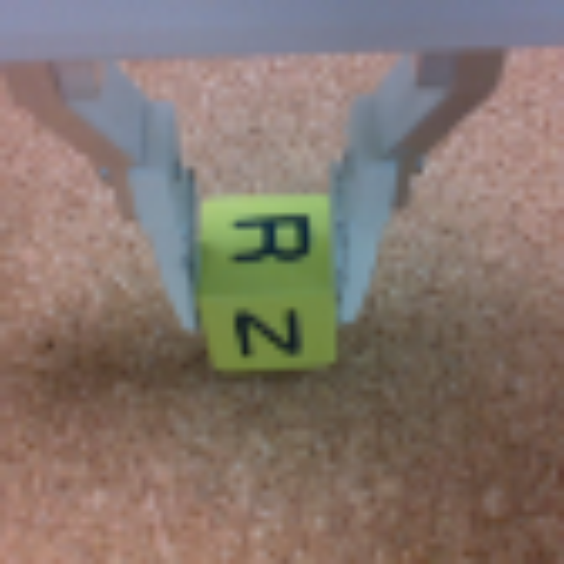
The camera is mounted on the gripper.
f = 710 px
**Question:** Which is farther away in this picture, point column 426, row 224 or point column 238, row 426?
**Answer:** Point column 426, row 224

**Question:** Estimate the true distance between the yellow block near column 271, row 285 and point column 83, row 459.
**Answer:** 6.7 centimeters

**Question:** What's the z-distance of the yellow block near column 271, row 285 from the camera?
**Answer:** 17.6 centimeters

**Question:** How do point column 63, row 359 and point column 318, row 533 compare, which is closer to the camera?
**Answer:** Point column 318, row 533

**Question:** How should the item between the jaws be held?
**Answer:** Grip its opposite sides firmly but gently.

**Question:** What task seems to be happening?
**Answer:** Grasping a lettered block.

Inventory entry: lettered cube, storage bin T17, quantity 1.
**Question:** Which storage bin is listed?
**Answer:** T17

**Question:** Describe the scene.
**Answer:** A two-fingered gripper is positioned around a yellow-green block with dark letters on its visible faces. The block is above or on a speckled brown surface that looks like cork. A pale grey part of the gripper spans the top of the view.

